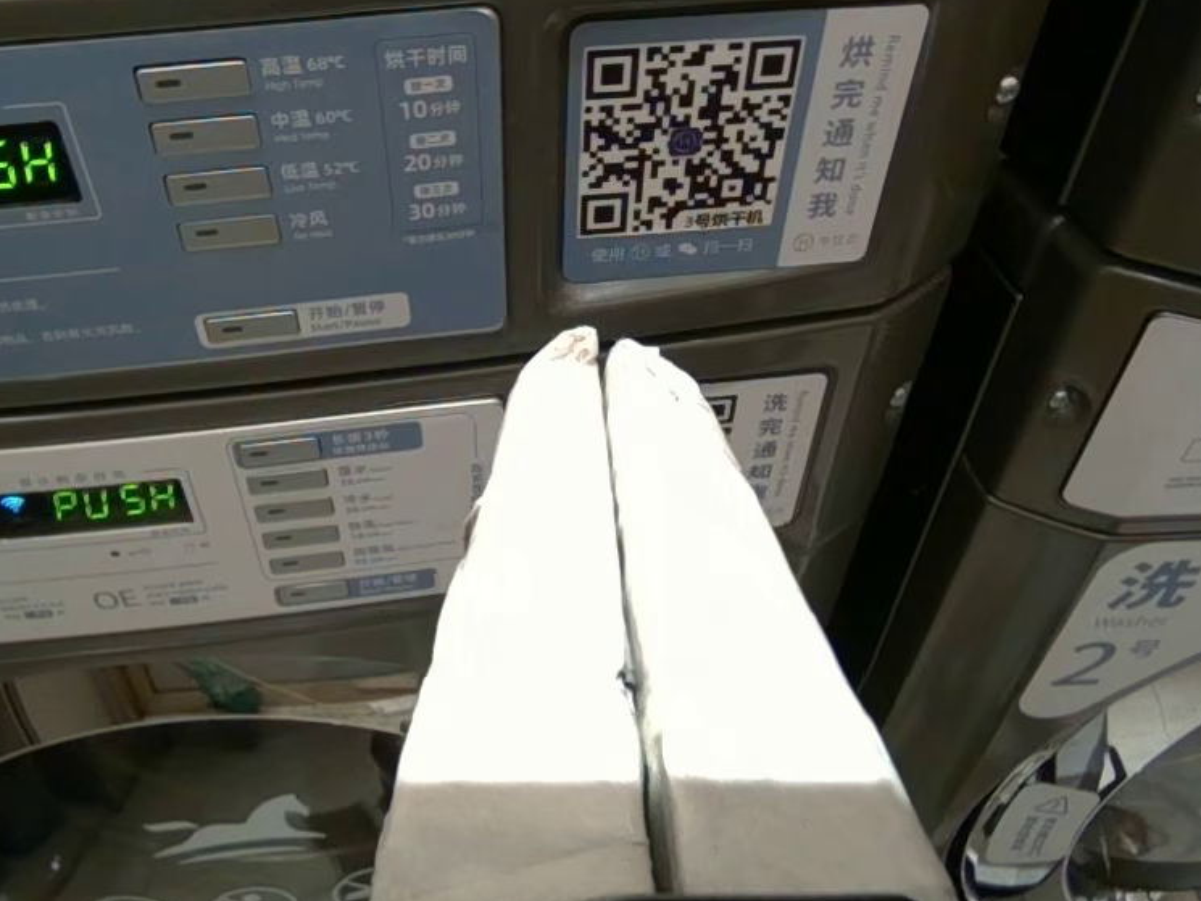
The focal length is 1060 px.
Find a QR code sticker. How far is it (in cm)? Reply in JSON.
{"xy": [685, 99], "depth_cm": 30.5}
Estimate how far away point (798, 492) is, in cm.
44.5
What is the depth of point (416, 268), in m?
0.324
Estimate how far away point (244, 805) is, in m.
0.603
